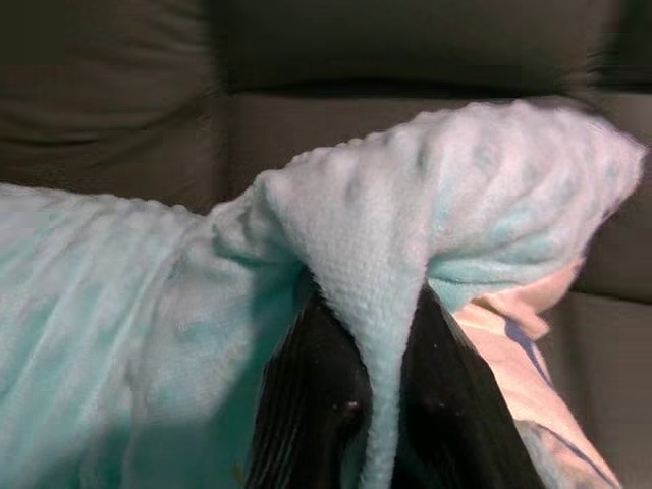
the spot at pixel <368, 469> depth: 6.5 centimeters
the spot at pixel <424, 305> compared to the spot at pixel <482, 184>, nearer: the spot at pixel <424, 305>
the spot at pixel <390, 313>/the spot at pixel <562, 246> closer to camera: the spot at pixel <390, 313>
